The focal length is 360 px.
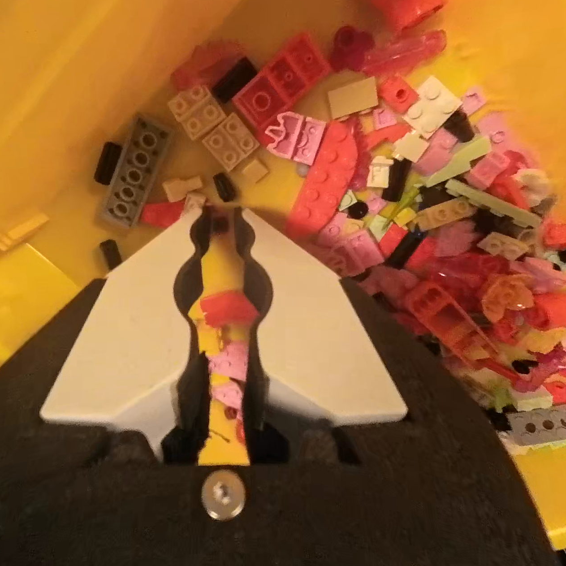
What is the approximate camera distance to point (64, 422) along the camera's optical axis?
0.198 ft

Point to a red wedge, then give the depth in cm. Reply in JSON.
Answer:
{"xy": [160, 213], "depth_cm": 14.6}

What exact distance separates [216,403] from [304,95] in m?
0.17

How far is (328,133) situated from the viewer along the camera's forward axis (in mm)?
132

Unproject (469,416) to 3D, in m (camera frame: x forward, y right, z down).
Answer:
(0.073, 0.032, 0.023)

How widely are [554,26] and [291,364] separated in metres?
0.10

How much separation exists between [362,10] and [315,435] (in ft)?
0.43

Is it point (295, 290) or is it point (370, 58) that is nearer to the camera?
point (295, 290)

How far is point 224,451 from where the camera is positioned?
213 mm

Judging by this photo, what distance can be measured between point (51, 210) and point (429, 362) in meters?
0.15

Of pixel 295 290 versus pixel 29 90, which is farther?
pixel 295 290

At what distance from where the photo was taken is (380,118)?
137 mm

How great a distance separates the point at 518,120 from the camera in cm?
13.4

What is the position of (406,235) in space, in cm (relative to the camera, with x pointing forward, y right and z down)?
(16.1, 5.0, -2.1)

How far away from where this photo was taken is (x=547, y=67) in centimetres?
10.6

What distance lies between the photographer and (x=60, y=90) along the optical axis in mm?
67

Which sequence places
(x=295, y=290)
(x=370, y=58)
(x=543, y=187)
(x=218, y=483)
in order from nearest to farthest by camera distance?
(x=218, y=483), (x=295, y=290), (x=370, y=58), (x=543, y=187)

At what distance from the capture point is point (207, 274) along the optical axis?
0.17 metres
